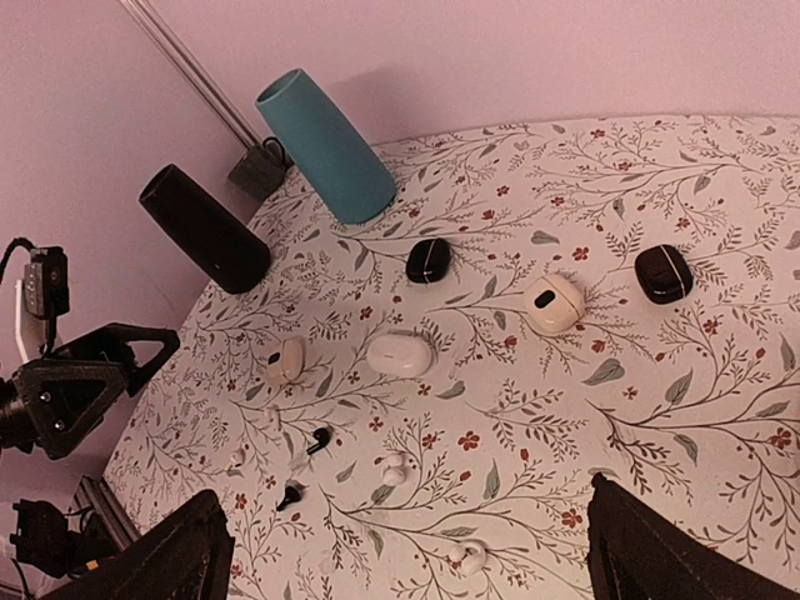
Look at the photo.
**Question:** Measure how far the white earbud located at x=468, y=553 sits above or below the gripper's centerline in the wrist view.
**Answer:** Down 196 mm

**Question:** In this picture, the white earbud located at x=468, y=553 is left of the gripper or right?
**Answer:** Right

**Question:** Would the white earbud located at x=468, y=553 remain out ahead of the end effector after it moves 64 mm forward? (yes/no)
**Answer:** Yes

